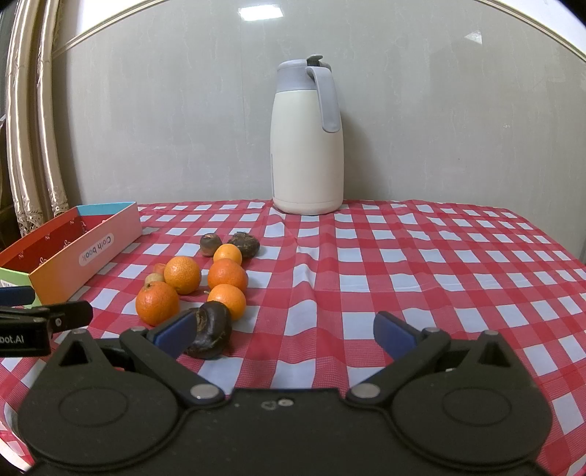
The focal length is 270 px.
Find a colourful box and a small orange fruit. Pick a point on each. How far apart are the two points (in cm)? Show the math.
Colourful box: pixel (55, 258), depth ≈ 22.8 cm
Small orange fruit: pixel (229, 250), depth ≈ 29.3 cm
Gap in the image plane ≈ 20.0 cm
Depth gap = 29.3 − 22.8 = 6.5 cm
Total distance = √(gap in the image plane² + depth gap²) = √(20.0² + 6.5²) = 21.0 cm
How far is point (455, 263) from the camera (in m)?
0.29
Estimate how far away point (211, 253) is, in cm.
33.6
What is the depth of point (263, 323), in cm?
22.6
